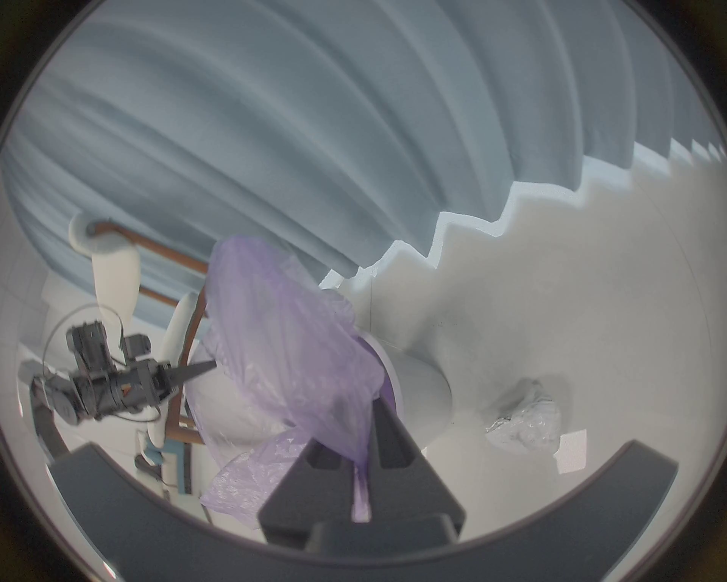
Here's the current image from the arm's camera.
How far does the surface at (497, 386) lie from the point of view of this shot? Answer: 28.3 cm
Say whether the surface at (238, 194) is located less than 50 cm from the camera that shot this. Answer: yes
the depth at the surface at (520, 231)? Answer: 33.6 cm
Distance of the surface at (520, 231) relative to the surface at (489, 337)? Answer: 23.6 cm
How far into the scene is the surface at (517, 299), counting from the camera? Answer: 30.9 cm
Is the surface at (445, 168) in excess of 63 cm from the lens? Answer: no
